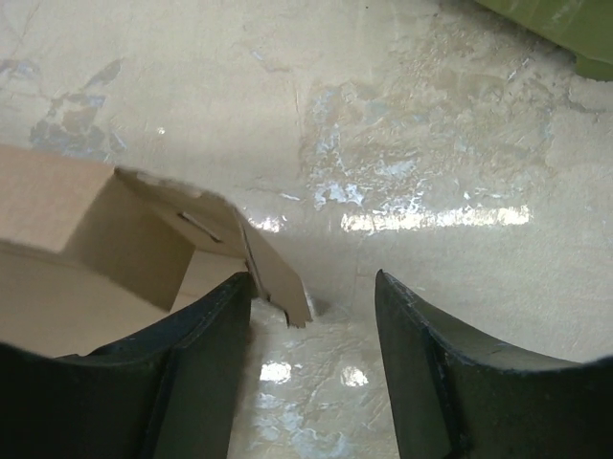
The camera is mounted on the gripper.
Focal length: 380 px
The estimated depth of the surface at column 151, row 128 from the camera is 260 mm.
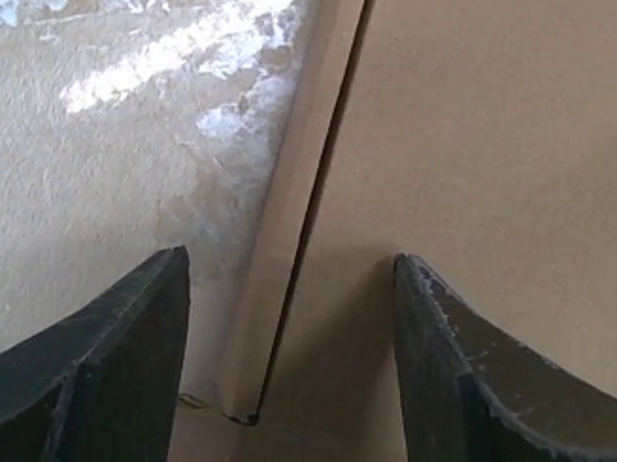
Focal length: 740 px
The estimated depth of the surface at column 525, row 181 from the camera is 158 mm.
